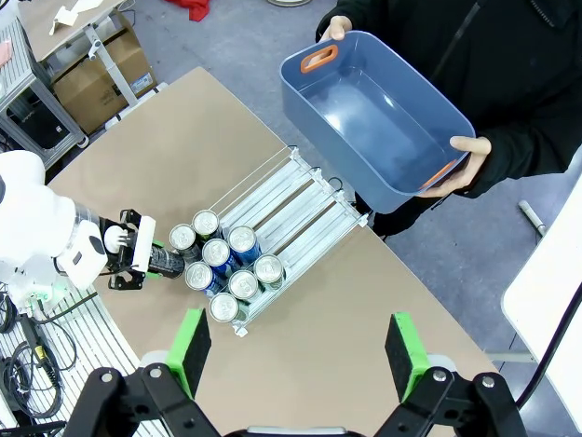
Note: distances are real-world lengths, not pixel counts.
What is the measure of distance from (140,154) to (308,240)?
50.6 centimetres

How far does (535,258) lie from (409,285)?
0.40 meters

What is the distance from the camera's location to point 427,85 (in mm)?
480

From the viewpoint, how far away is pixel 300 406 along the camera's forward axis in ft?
2.06

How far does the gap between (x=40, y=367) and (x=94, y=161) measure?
25.17 inches

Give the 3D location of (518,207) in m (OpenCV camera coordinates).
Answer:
(1.419, -0.078, 1.758)

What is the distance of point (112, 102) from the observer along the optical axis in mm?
1814

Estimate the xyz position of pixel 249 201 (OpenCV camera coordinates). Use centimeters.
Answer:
(-9.7, -3.9, 77.2)

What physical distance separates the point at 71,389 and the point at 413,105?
3.692 feet

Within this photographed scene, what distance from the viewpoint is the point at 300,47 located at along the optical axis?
208.4 centimetres

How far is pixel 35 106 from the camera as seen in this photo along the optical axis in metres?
1.47

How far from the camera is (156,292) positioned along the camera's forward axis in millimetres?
710

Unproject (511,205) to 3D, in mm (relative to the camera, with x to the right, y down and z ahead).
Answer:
(1366, -88, 1762)

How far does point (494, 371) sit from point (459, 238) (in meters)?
1.19

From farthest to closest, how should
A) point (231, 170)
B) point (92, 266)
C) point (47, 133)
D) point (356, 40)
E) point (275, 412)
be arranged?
point (47, 133) > point (231, 170) > point (275, 412) > point (356, 40) > point (92, 266)

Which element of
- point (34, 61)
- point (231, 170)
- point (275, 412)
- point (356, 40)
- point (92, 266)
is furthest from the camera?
point (34, 61)

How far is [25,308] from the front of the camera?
77.6 cm

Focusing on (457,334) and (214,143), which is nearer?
(457,334)

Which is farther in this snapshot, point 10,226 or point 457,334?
point 457,334

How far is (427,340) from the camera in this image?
666 mm

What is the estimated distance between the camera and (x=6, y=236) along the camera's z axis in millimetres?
305

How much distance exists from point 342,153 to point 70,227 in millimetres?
398

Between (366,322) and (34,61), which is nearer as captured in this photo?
(366,322)
